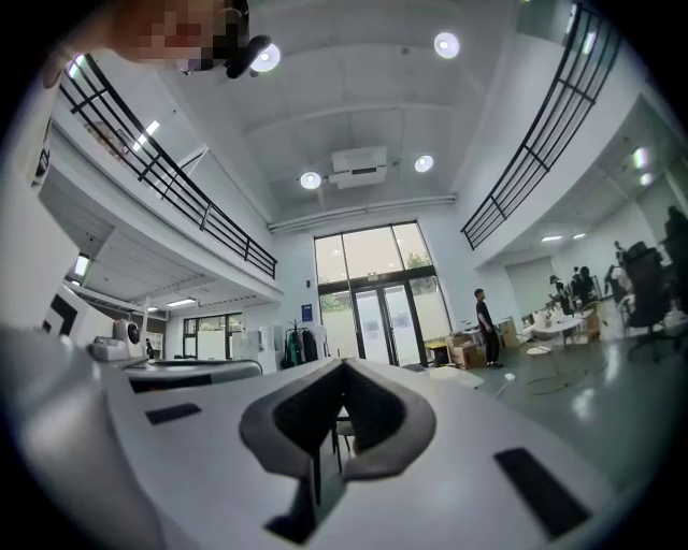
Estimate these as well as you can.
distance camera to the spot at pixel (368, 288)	4.8 meters
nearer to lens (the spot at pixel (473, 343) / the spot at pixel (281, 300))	the spot at pixel (473, 343)
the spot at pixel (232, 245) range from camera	3.2 meters
